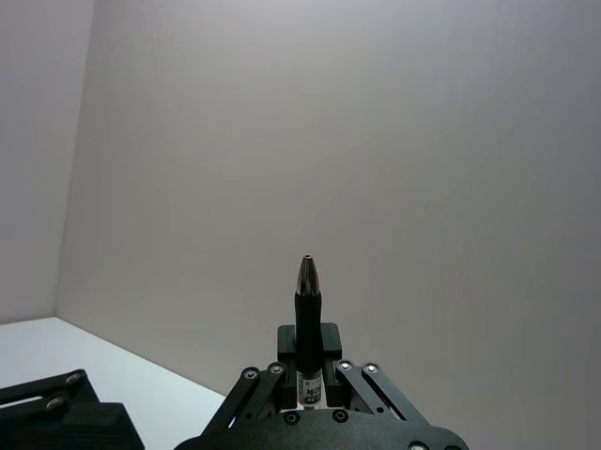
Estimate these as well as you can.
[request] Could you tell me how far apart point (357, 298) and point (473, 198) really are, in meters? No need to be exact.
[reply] Estimated: 0.18 meters.
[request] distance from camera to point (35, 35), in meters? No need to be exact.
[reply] The depth is 0.62 meters.
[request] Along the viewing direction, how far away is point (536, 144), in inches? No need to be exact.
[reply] About 15 inches from the camera.
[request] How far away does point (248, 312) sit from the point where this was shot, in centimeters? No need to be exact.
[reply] 54 centimeters, roughly.
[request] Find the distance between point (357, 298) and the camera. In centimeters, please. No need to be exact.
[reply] That's 47 centimeters.
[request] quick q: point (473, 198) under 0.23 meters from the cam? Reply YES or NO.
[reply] NO.
